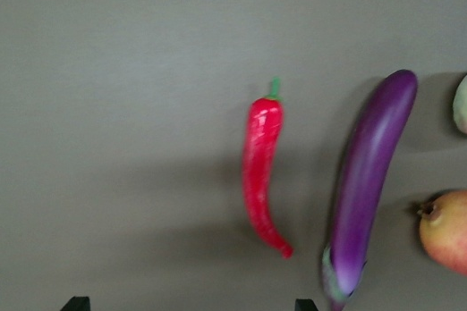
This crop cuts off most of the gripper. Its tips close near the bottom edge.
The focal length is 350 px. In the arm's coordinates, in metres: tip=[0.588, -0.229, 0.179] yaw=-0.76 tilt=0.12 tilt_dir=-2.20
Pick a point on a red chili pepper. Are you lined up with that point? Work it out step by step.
Red chili pepper: pixel (265, 113)
Spot straight below the gripper: (201, 199)
Error right in the picture: about 0.059 m
Error up in the picture: about 0.083 m
Picture right, in the arm's axes = (cos(yaw), sin(yaw)) = (cos(-0.76), sin(-0.76)) = (0.725, -0.689)
Picture up, in the arm's axes = (-sin(yaw), cos(yaw)) = (0.689, 0.725)
Move = error right * picture right + error up * picture up = 0.059 * (0.725, -0.689) + 0.083 * (0.689, 0.725) = (0.100, 0.020) m
New position = tip + move = (0.588, -0.229) + (0.100, 0.020) = (0.688, -0.209) m
Length of the move = sqrt(0.100^2 + 0.020^2) = 0.102 m
Lined up (within 0.02 m)? 0.102 >= 0.02, so no
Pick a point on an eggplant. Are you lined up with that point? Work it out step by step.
Eggplant: pixel (383, 119)
Spot straight below the gripper: (201, 199)
Error right in the picture: about 0.161 m
Error up in the picture: about 0.076 m
Picture right, in the arm's axes = (cos(yaw), sin(yaw)) = (cos(-0.76), sin(-0.76)) = (0.725, -0.689)
Picture up, in the arm's axes = (-sin(yaw), cos(yaw)) = (0.689, 0.725)
Move = error right * picture right + error up * picture up = 0.161 * (0.725, -0.689) + 0.076 * (0.689, 0.725) = (0.169, -0.056) m
New position = tip + move = (0.588, -0.229) + (0.169, -0.056) = (0.757, -0.285) m
Length of the move = sqrt(0.169^2 + (-0.056)^2) = 0.178 m
Lined up (within 0.02 m)? 0.178 >= 0.02, so no
